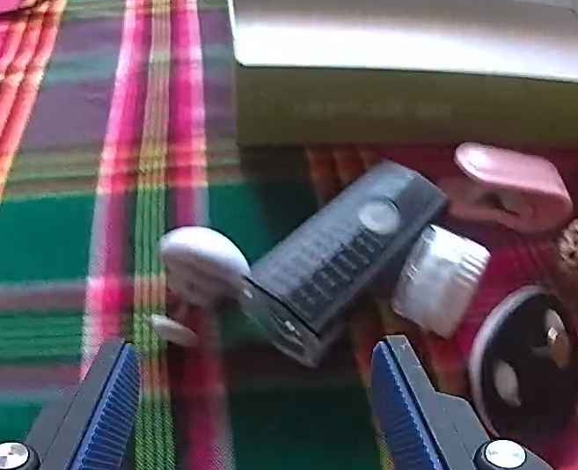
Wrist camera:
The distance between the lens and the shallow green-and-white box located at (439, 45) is 10.3 in.
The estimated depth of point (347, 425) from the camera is 5.4 in.
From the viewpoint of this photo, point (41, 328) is 5.8 in away.
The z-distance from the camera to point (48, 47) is 9.6 in.
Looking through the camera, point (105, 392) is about 3.8 in away.
